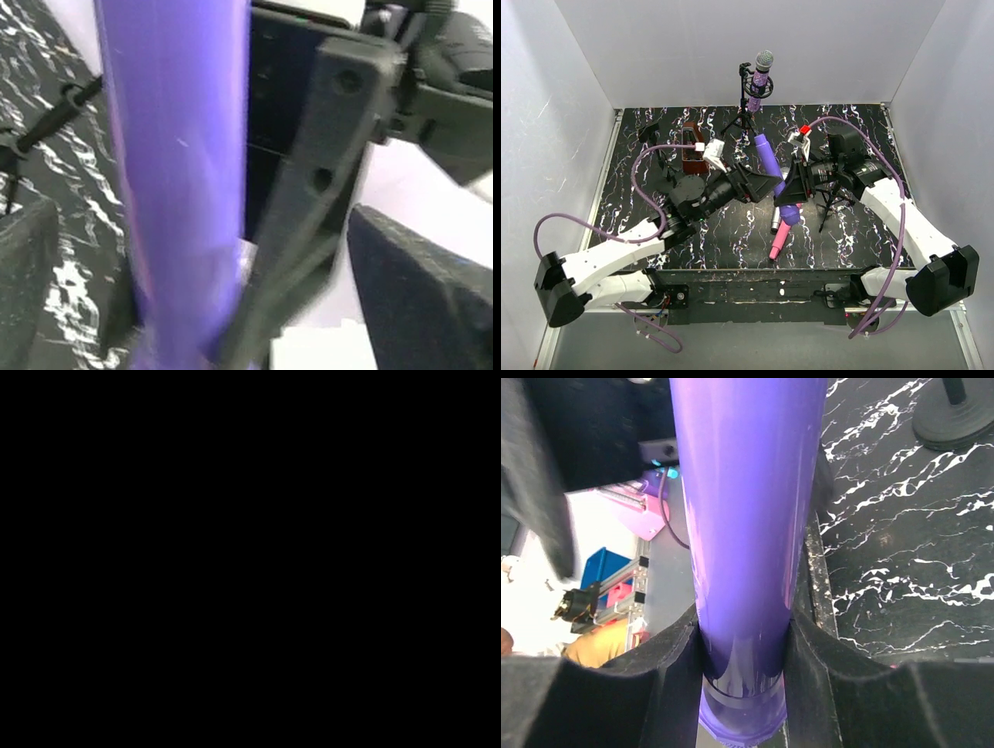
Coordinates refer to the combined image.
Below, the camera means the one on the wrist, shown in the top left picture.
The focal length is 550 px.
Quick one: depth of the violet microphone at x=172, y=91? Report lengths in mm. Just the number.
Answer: 106
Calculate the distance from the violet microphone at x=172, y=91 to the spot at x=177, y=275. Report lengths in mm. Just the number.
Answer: 59
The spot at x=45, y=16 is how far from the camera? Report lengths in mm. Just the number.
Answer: 687
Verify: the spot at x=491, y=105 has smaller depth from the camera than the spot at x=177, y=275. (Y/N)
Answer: N
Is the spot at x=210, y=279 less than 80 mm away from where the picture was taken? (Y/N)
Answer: N
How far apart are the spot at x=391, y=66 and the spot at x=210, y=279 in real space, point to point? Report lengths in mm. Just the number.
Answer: 84
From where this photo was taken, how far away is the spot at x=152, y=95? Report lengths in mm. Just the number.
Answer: 107
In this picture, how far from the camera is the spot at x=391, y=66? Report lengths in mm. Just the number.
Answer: 167
